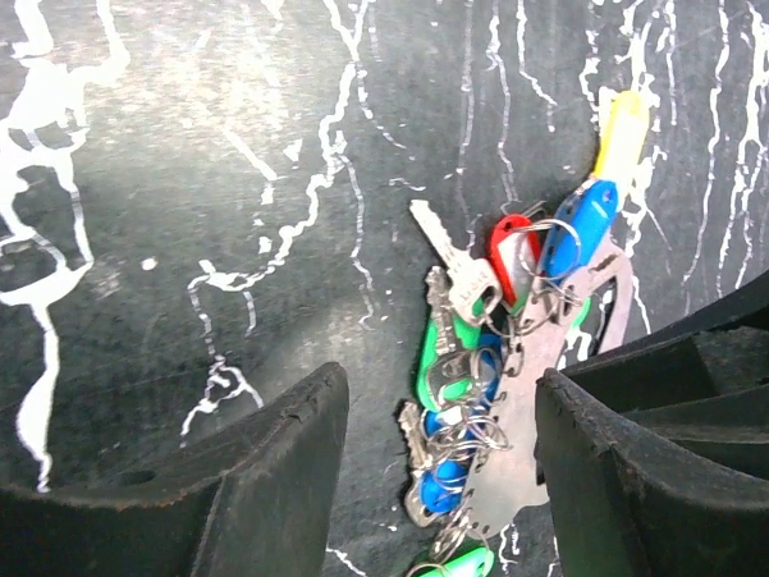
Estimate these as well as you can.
Question: Suppose the silver key seen at (475,284) leans over sideways onto the yellow tag seen at (626,127). Which side of the silver key seen at (475,284) should be propped, left or right, camera's view?
Answer: right

Question: If the picture were mirrored vertically, on which side of the yellow tag seen at (626,127) would the silver key seen at (475,284) show up, right or left?
Answer: left

Question: In top-left-origin pixel coordinates, would checking whether the y of the yellow tag seen at (626,127) exceeds the y of the silver key seen at (475,284) return true?
Answer: no

